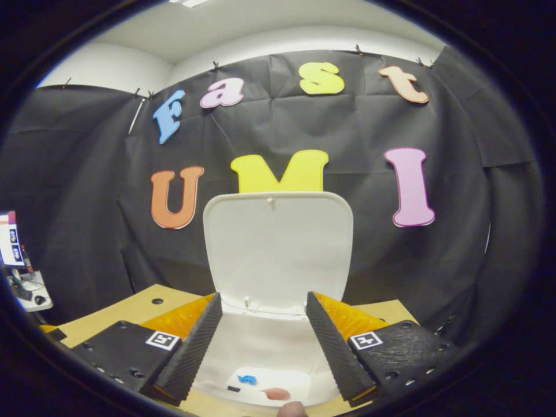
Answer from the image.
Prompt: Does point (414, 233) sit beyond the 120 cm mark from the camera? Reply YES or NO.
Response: NO

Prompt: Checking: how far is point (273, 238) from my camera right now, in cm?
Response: 22.2

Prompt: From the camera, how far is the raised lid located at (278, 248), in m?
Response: 0.223

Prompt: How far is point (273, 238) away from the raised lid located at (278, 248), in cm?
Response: 1.7

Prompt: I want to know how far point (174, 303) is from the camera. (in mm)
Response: 599

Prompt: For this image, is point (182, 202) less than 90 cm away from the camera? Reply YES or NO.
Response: YES

